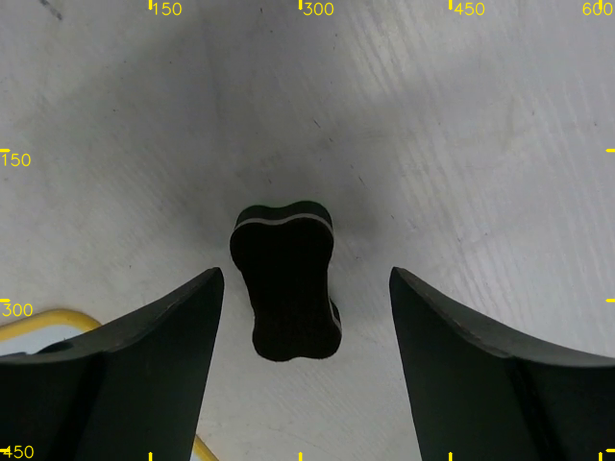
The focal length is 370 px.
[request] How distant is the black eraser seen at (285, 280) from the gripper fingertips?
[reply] 0.8 centimeters.
